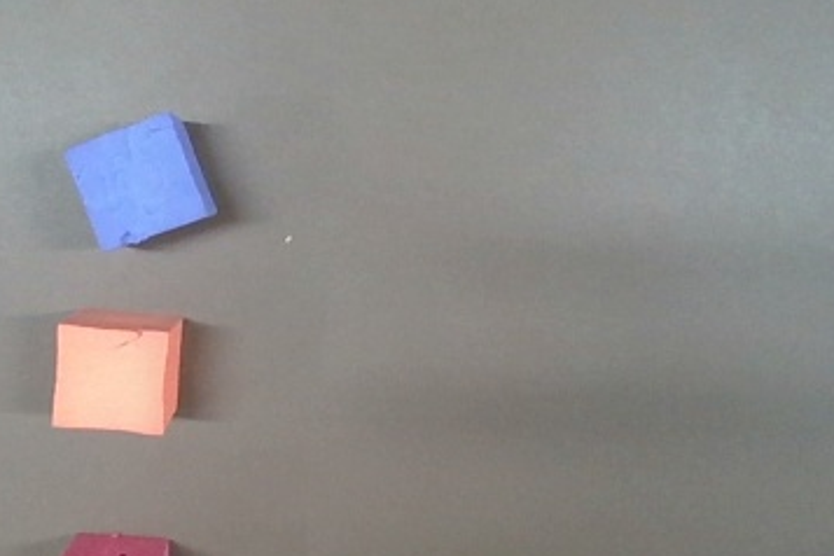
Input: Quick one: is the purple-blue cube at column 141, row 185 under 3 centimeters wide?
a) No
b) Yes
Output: a) No
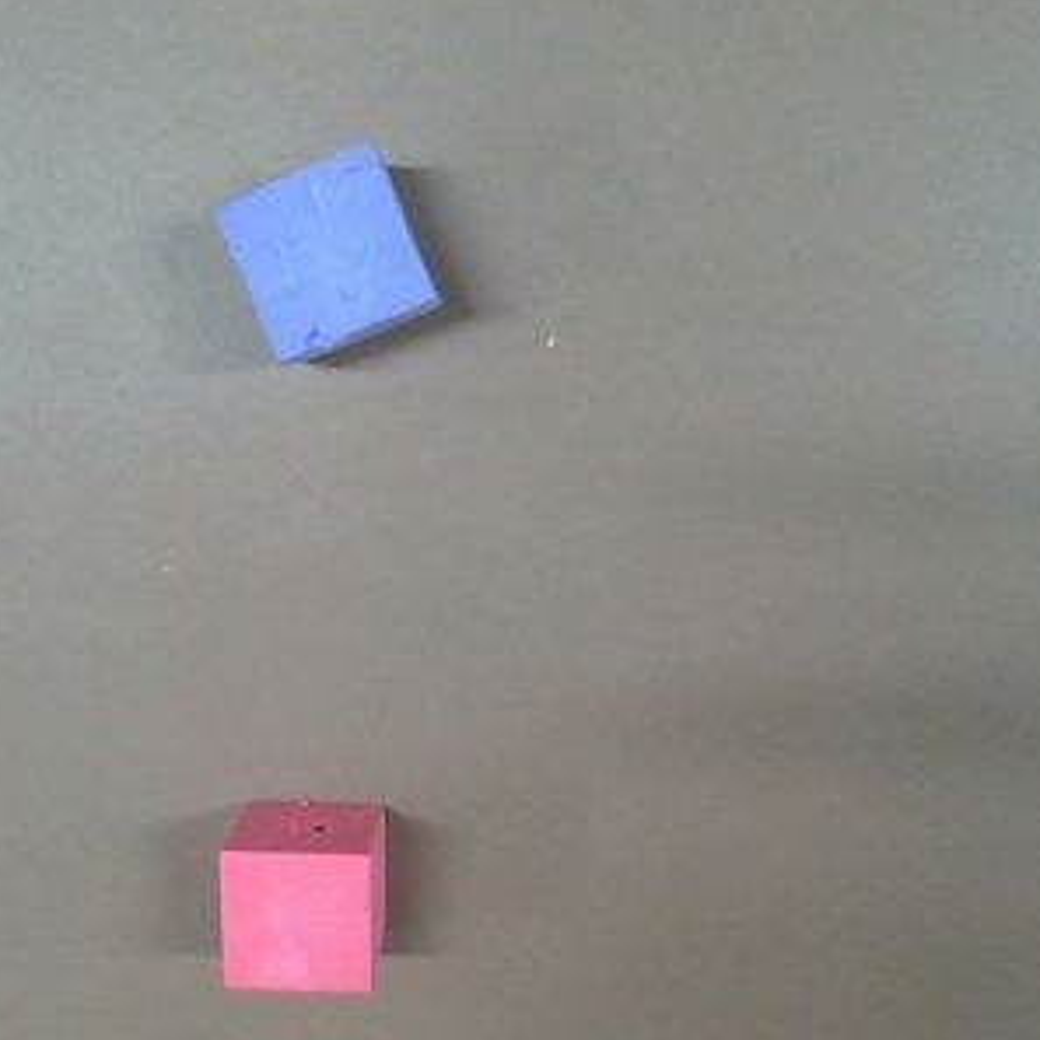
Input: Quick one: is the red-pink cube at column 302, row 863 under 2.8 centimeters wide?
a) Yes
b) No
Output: b) No
